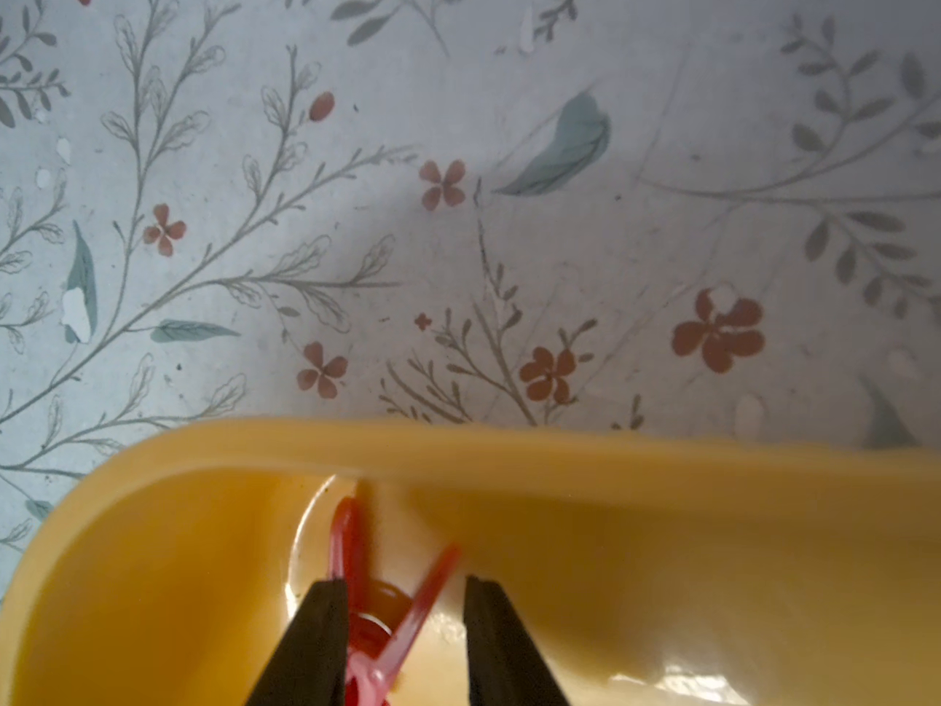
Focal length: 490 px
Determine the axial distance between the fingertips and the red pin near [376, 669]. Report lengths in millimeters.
8
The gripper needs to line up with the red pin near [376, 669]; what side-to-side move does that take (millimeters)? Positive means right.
-7
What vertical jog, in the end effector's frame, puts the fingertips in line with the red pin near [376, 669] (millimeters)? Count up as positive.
-31
